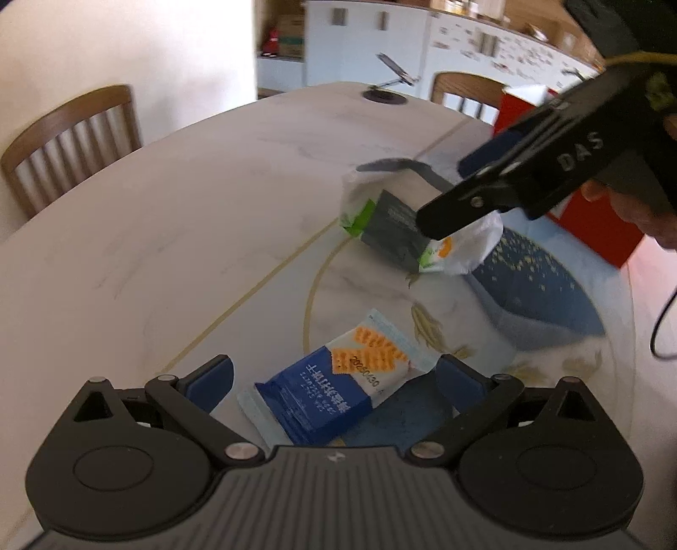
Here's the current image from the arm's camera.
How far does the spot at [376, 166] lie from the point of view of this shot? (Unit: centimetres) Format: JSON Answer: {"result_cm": 18.7}
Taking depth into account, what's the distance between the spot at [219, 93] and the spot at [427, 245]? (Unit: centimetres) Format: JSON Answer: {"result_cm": 117.5}
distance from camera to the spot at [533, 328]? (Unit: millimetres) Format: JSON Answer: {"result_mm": 194}
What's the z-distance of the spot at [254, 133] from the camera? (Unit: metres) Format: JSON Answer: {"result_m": 0.360}
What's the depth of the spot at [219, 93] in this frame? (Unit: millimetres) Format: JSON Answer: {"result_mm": 997}
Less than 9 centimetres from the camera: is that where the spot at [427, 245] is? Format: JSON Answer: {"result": false}
